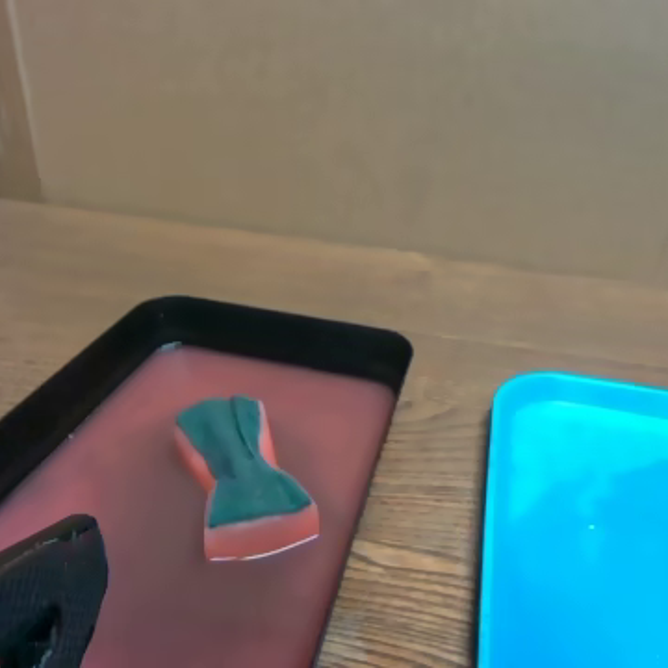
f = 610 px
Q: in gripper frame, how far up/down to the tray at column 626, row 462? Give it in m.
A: 0.156 meters down
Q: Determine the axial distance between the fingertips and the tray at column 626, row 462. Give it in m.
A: 0.220 meters
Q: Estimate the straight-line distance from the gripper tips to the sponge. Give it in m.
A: 0.196 meters
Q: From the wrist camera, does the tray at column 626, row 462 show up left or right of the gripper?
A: right
